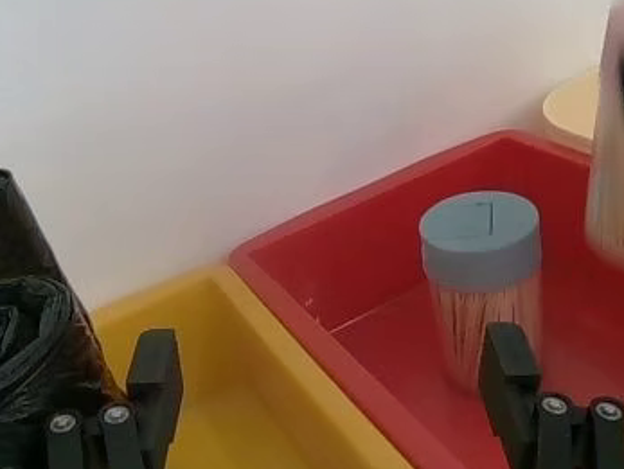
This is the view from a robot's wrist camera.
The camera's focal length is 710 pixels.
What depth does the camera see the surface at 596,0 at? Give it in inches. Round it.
The estimated depth of the surface at 596,0 from the camera is 17 in.
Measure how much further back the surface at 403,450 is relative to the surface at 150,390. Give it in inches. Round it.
The depth gap between the surface at 150,390 and the farther surface at 403,450 is 3 in.
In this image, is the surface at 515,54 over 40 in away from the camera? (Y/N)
N
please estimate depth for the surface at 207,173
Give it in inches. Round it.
From the lens, the surface at 207,173 is about 14 in away.
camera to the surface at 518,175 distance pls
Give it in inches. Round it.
Seen from the camera, the surface at 518,175 lies at a depth of 16 in.
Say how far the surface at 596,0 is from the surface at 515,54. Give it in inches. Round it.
The distance separating the surface at 596,0 and the surface at 515,54 is roughly 3 in.
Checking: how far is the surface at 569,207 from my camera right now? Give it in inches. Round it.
The depth of the surface at 569,207 is 15 in.
